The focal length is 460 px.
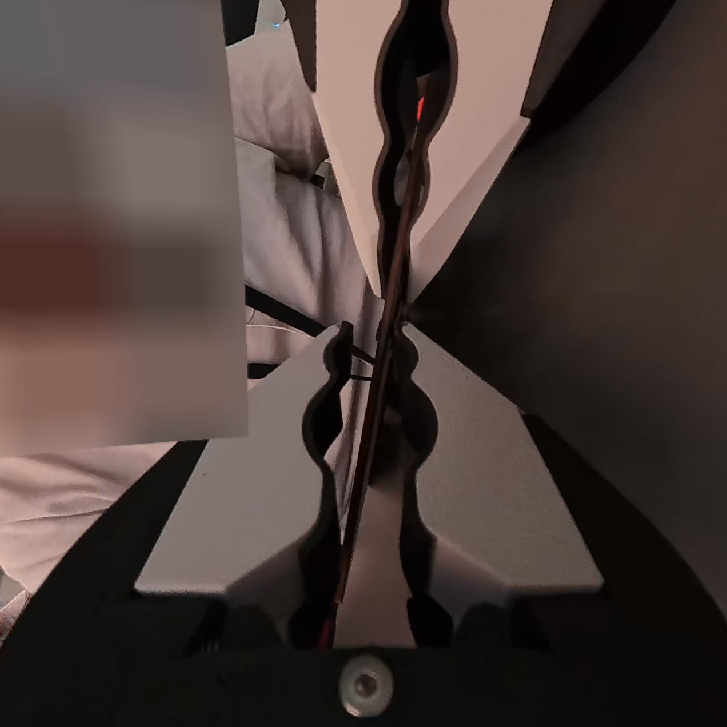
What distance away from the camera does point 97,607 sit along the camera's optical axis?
62 millimetres

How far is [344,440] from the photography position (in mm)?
394

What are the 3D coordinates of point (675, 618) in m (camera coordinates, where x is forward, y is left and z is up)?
(0.059, -0.041, -0.033)

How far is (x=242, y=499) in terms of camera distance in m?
0.077

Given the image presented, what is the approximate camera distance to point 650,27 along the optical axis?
150 millimetres

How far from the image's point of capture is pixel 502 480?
0.079 m

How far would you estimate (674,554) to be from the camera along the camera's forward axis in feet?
0.219

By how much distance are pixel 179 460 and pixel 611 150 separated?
0.169 meters

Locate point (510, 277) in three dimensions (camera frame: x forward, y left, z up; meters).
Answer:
(0.202, -0.066, 0.038)

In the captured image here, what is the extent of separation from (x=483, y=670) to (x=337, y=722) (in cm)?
1.7

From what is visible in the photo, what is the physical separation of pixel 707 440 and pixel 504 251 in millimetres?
123

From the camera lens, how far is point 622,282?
5.69 inches

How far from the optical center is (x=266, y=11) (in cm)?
201.6

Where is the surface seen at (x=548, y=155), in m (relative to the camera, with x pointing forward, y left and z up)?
(0.193, -0.079, 0.088)

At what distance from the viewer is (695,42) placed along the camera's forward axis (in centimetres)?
13.6

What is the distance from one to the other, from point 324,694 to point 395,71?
0.147m

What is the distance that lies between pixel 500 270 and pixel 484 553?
0.166 metres
